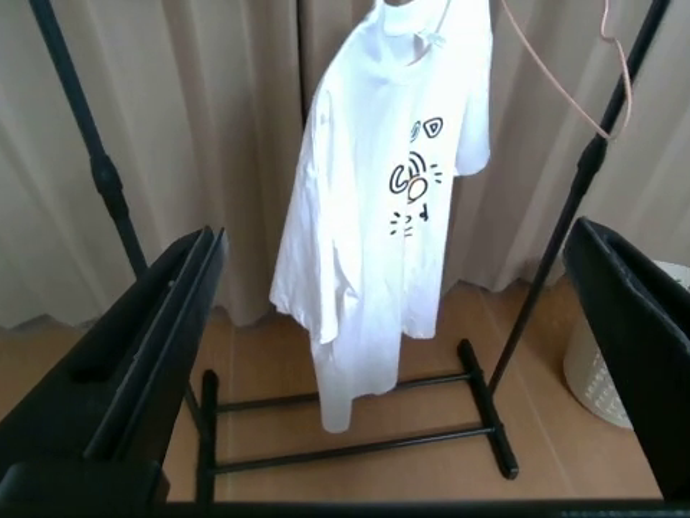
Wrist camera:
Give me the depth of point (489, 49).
~0.716 m
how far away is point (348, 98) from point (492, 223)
~1.025 m
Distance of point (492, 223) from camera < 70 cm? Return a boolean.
false
